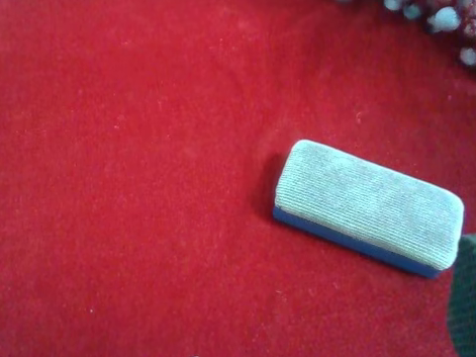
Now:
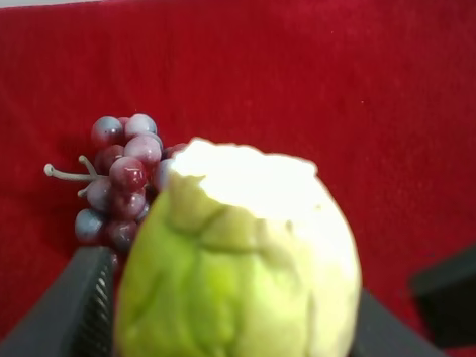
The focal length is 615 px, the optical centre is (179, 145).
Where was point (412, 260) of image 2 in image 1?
out of view
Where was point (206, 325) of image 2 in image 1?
out of view
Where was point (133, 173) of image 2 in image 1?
out of view
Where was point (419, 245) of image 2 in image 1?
out of view
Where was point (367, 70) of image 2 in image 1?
out of view
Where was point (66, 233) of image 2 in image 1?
out of view
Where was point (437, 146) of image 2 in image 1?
out of view
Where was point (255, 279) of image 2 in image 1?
out of view
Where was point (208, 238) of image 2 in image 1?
out of view
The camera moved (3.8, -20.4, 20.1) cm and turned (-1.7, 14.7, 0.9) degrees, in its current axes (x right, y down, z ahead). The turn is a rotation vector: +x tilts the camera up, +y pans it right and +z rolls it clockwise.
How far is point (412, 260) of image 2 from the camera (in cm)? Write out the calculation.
In image 1: out of view, so can't triangulate
Depth ≈ 39.4 cm
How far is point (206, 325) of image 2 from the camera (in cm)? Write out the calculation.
In image 1: out of view, so can't triangulate
Depth ≈ 7.6 cm
